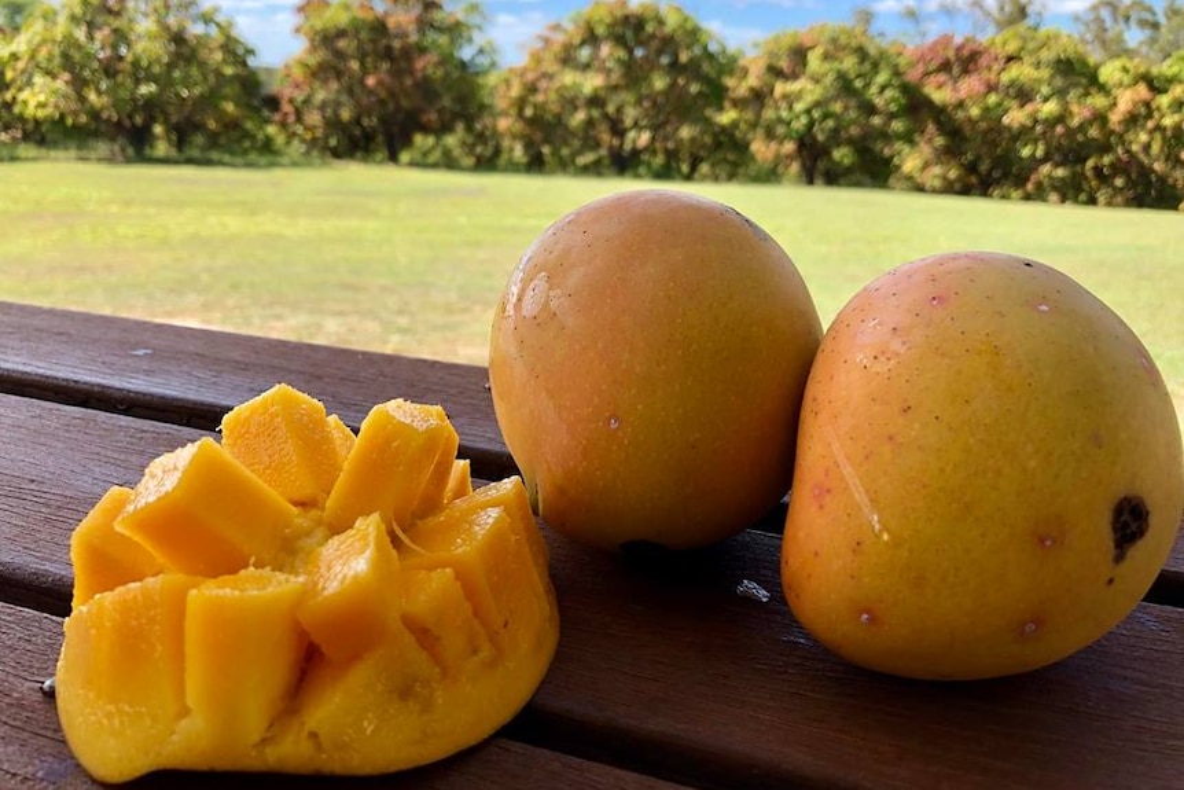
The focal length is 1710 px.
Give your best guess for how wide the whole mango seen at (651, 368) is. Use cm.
I'd say 8.5 cm.

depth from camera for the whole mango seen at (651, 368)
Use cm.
It's about 45.2 cm away.

